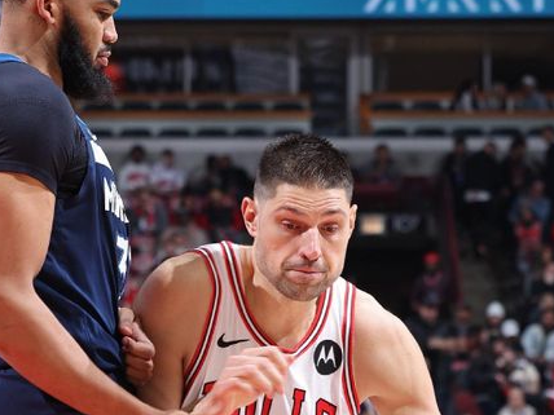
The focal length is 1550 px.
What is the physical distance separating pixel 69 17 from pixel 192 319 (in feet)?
2.85

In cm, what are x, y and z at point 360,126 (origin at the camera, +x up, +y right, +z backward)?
(120, 123, -2275)

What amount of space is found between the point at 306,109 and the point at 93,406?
63.5ft

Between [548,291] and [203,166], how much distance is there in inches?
225

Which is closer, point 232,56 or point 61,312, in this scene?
point 61,312

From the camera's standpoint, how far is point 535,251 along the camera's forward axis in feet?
60.8

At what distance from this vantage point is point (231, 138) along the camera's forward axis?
21160 mm

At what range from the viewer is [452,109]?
22289 mm

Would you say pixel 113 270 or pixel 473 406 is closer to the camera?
pixel 113 270

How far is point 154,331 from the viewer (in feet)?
12.4

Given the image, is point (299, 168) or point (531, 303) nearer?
point (299, 168)

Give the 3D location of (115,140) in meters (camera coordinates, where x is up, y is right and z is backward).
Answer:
(0.92, -2.20, -21.18)

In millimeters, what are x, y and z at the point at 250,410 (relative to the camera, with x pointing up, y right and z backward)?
(-505, -66, -3823)

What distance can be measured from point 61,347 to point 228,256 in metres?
0.93

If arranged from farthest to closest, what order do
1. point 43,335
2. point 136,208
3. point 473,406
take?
point 136,208, point 473,406, point 43,335

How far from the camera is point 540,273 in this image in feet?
58.4

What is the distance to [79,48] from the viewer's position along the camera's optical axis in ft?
11.1

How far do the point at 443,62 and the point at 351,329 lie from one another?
20039 millimetres

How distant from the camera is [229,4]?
21.8 m

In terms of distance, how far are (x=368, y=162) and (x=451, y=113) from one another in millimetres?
1855

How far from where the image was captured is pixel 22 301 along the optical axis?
3079mm

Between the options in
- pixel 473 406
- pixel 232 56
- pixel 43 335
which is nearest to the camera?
pixel 43 335

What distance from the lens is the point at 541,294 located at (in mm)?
16758
